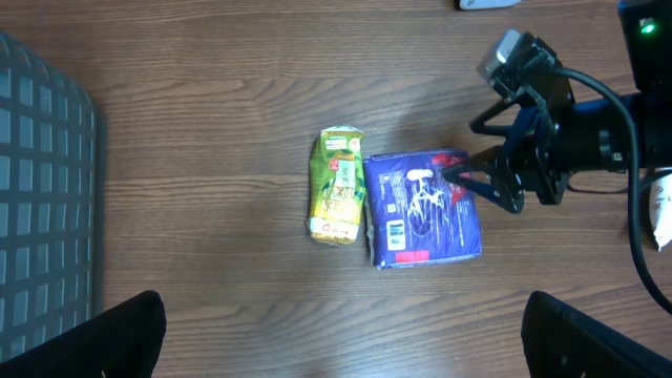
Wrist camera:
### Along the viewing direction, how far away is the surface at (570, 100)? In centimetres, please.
28.6 cm

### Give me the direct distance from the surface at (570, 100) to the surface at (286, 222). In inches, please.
12.6 in

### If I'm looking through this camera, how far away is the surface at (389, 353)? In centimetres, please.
43.0 cm

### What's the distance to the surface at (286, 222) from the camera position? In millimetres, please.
431 mm

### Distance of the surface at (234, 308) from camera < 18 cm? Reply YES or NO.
NO

